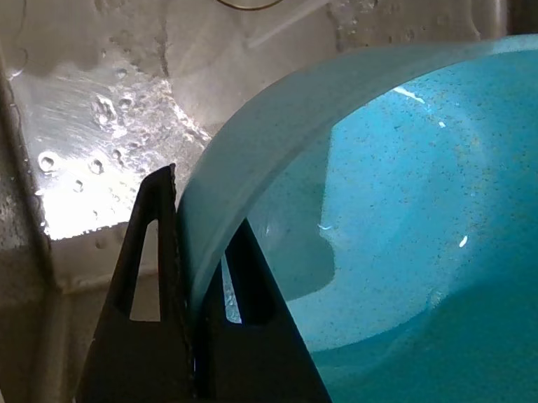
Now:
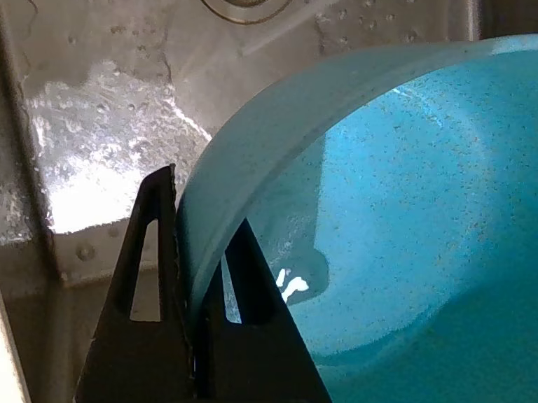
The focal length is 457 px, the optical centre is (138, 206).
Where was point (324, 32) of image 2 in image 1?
[339, 19]
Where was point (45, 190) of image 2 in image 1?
[39, 193]
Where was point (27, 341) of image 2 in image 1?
[13, 369]
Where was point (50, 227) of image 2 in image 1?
[46, 231]
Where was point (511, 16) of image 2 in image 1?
out of view
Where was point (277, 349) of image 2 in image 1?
on the gripper
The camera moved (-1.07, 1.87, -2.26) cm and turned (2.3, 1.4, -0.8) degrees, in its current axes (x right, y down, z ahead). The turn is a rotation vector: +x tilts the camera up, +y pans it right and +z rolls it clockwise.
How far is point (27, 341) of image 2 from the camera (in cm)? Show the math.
Match in image 1: (13, 369)
Lens distortion: small
With the camera's turn undone = (13, 369) rotated by (-2.3, -1.4, 0.8) degrees = (-4, 389)
Disparity in y = 389 - 341 = 48 px
Pixels from centre = 389 - 206 = 183 px
Depth = (focal length * move down - pixels from centre * move ahead) / disparity = (457 * 1.87 - 183 * (-2.26)) / 48 = (854.59 - (-413.58)) / 48 = 1268.17 / 48 = 26.4 cm
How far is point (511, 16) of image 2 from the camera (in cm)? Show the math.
Match in image 1: out of view, so can't triangulate
Depth ~ 42.8 cm
